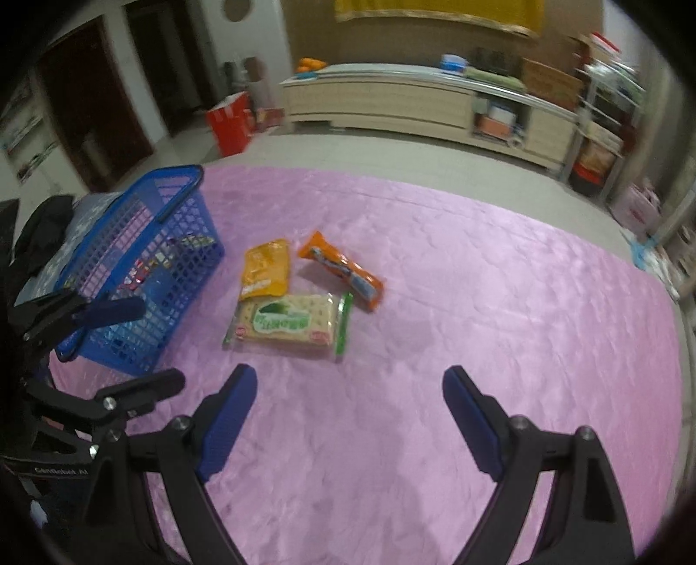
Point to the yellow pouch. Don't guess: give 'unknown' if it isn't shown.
x=266, y=267

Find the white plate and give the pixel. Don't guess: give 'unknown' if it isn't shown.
unknown

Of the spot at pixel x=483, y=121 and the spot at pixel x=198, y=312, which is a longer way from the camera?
The spot at pixel x=483, y=121.

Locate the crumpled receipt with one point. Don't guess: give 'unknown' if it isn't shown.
unknown

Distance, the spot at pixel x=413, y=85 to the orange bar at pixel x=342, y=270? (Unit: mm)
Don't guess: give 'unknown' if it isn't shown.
1312 millimeters.

